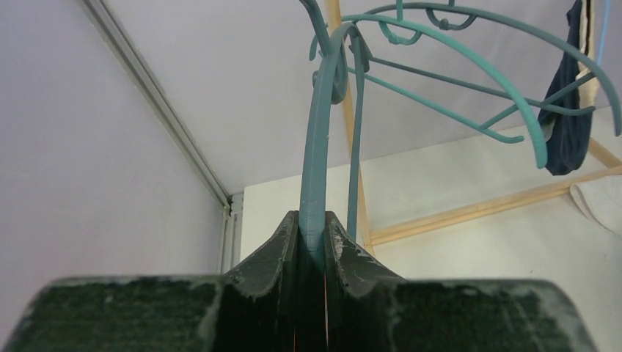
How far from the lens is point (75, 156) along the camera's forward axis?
1.457 ft

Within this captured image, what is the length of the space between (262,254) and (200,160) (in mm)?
761

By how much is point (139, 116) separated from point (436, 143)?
72.6 centimetres

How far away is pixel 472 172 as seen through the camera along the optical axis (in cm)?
79.2

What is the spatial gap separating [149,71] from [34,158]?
31.1 centimetres

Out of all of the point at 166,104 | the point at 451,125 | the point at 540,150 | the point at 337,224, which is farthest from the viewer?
the point at 451,125

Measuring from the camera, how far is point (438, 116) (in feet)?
2.661

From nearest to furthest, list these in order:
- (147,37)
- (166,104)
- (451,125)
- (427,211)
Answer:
(147,37) → (166,104) → (427,211) → (451,125)

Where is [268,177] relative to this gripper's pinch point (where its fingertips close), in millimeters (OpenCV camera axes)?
(-132, -17, 751)

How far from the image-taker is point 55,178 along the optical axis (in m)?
0.406

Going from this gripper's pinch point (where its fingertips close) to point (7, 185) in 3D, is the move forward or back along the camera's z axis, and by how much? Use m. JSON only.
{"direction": "forward", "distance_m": 0.198}

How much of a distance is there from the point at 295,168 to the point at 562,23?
2.277ft

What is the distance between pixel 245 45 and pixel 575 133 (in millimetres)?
558

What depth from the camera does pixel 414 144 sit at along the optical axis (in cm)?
86.9

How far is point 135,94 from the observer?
61.1 centimetres

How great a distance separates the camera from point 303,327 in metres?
0.100

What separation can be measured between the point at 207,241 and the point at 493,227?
26.00 inches

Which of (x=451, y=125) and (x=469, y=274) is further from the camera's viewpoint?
(x=451, y=125)

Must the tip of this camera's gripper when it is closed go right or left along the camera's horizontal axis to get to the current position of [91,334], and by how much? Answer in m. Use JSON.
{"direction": "left", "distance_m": 0.020}

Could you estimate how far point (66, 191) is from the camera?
418mm

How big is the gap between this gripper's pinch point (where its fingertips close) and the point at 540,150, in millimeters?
243

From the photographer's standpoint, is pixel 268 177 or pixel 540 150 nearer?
pixel 540 150

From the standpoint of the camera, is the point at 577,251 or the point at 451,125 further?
the point at 451,125

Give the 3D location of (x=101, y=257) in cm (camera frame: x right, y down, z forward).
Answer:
(-30.8, 11.6, 45.2)

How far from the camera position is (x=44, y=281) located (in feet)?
1.197

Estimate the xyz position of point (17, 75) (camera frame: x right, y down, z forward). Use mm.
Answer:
(-366, -125, 385)

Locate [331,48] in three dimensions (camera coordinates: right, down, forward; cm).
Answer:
(0.9, -7.4, 18.1)
